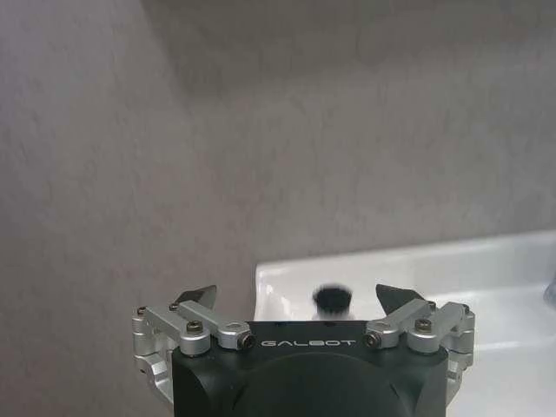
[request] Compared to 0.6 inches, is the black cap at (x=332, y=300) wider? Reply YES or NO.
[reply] YES.
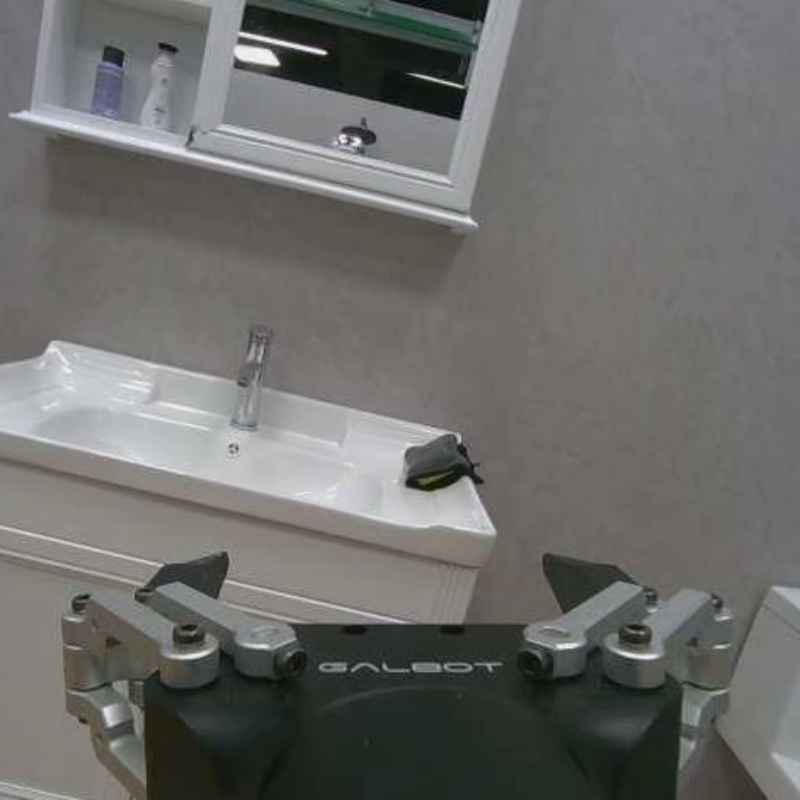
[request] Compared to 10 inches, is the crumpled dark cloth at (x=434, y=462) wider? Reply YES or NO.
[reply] NO.
